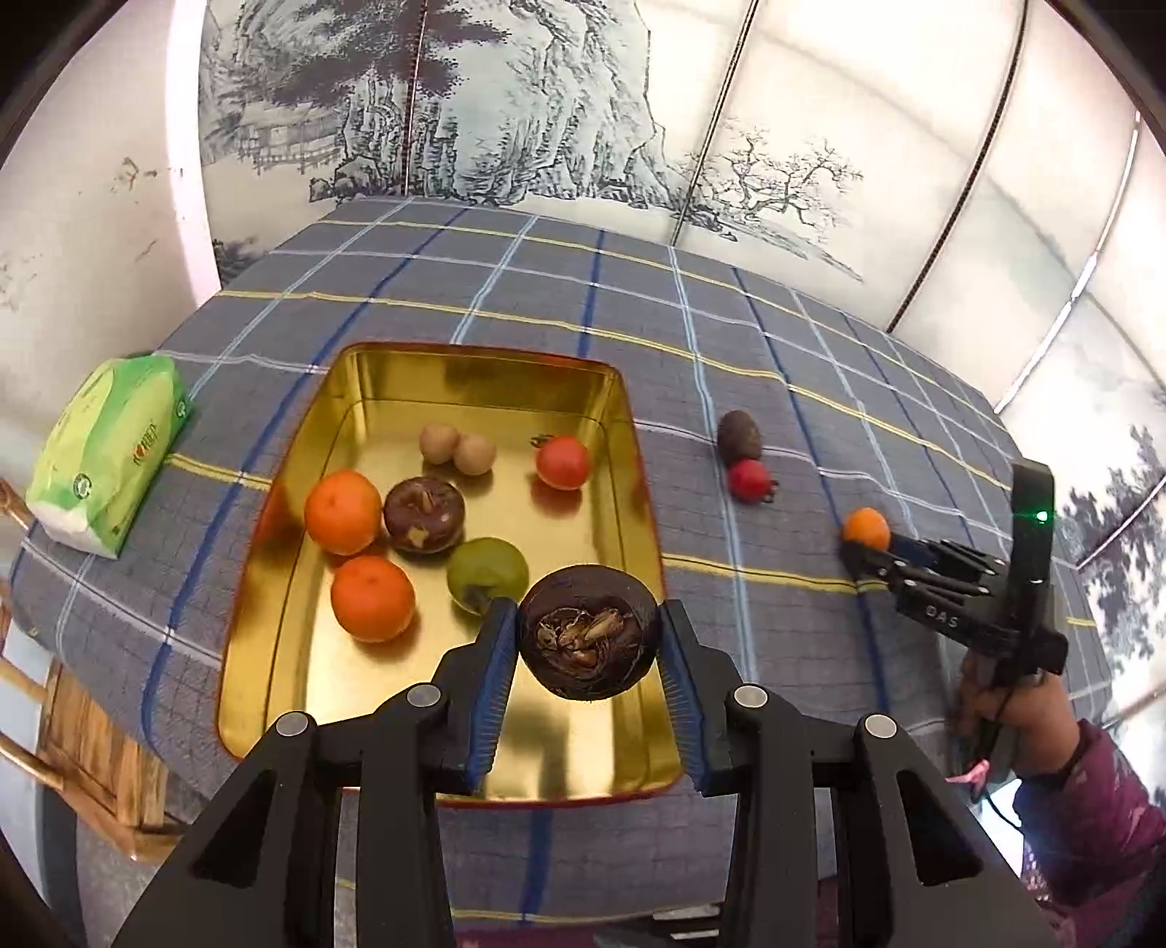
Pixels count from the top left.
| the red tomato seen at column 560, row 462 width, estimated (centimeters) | 3.1 |
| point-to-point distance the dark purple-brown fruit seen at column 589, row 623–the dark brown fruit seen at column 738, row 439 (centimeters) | 22.2 |
